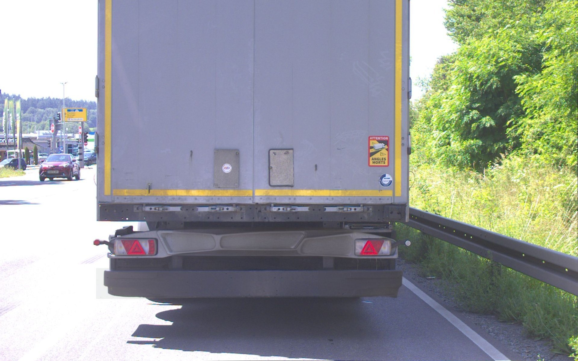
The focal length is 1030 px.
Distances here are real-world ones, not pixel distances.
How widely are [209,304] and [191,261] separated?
207cm

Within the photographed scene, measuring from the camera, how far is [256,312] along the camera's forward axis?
404 inches

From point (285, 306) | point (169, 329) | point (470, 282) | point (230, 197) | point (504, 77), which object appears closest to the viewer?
point (230, 197)

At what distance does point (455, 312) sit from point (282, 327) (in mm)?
2028

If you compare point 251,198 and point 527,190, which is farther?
point 527,190

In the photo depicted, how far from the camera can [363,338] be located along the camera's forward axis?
28.5 feet

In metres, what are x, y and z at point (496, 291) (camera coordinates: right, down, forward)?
(2.16, 1.18, 10.61)

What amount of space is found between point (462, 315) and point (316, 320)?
4.96 feet

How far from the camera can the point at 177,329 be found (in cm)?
877

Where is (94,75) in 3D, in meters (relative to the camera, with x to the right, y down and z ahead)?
(-1.57, -0.82, 8.39)

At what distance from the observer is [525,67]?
28558 millimetres

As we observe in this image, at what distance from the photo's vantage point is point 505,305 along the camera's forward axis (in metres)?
10.2

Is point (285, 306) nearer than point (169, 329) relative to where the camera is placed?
No

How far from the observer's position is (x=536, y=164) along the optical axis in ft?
79.0

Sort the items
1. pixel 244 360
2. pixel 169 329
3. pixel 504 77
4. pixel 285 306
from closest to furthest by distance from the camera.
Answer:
pixel 244 360, pixel 169 329, pixel 285 306, pixel 504 77

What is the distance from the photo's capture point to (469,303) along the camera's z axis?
1040 cm

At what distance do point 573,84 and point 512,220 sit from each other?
132 inches

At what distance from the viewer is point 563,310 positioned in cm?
909

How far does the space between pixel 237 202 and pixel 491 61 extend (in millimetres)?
21875

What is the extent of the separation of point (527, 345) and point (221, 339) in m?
2.59

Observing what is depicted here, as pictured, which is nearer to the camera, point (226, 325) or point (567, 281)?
point (567, 281)

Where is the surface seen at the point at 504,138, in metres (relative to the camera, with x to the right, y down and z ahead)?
(6.18, -1.09, 29.25)

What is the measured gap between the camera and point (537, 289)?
11.0m
